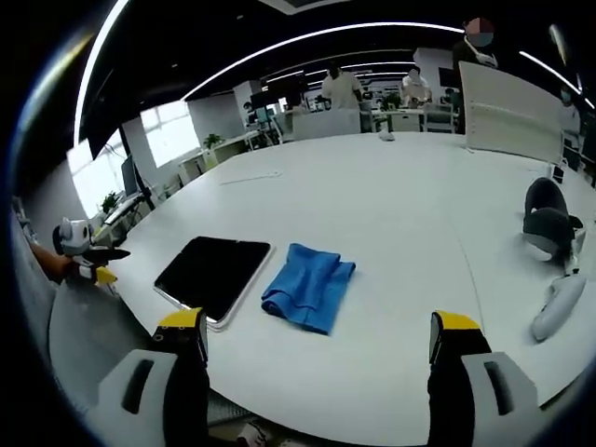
true width of the blue cleaning cloth at (309, 288) - 8.3cm
